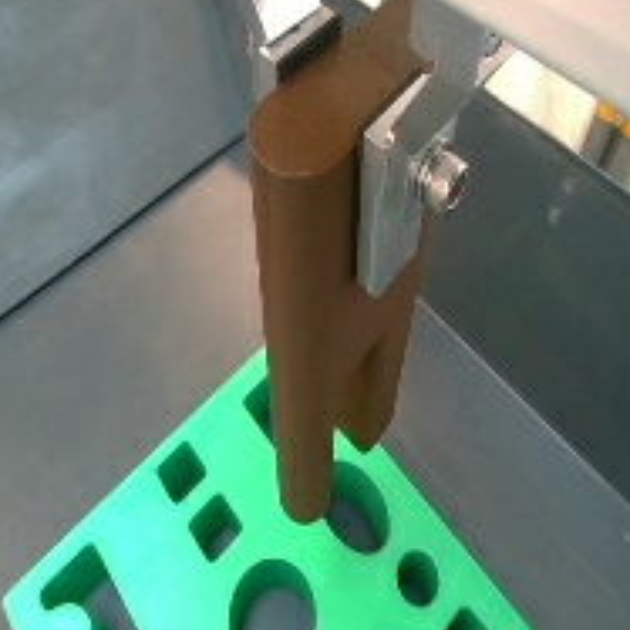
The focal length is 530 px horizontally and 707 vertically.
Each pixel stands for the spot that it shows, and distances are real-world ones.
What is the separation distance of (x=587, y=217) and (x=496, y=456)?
154 mm

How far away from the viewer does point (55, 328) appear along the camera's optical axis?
0.47 meters

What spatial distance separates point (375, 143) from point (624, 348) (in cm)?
33.6

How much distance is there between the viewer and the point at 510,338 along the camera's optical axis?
0.44m

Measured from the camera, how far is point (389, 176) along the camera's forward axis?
11.7 centimetres

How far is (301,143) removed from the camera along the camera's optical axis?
117mm

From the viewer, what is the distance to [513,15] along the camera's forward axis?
7.5 centimetres

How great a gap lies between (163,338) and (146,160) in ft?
0.51

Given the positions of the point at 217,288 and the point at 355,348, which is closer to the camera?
the point at 355,348

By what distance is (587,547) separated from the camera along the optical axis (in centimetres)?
38.8

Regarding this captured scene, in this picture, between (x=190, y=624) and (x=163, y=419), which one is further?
(x=163, y=419)

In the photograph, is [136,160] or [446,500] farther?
[136,160]

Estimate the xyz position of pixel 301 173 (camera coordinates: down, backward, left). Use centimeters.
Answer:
(-2.3, -11.3, 0.3)

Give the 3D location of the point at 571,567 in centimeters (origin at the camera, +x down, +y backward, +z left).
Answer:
(14.0, -38.2, -18.9)

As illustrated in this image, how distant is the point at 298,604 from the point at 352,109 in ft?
1.00

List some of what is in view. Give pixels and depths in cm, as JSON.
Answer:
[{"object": "board", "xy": [133, 591], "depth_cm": 32.4}, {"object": "bar", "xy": [321, 304], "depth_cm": 14.1}]

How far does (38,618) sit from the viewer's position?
0.32m

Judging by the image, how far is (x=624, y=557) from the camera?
1.264 ft
